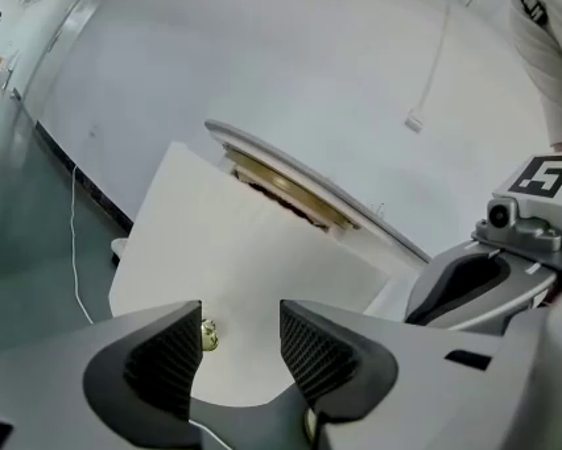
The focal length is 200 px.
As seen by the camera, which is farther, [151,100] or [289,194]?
[151,100]

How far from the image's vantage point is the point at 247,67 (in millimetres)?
858

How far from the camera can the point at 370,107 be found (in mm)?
848

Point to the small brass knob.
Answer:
(210, 331)

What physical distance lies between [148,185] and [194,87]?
626 mm

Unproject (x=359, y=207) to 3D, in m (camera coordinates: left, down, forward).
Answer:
(-0.133, -0.027, 0.333)

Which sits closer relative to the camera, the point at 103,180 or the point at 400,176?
the point at 400,176

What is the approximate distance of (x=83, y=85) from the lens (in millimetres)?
929

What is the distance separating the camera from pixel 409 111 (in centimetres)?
83.7

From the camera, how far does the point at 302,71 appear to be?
84.5 centimetres

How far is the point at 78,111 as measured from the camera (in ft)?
3.135

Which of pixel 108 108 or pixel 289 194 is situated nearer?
pixel 289 194

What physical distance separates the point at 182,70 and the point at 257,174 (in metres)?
1.071

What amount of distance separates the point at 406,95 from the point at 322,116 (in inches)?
18.48

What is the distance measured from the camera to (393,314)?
0.966 meters

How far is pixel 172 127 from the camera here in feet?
3.032

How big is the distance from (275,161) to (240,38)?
1.098m

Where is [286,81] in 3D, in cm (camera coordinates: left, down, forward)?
(-5.0, -71.6, 85.7)
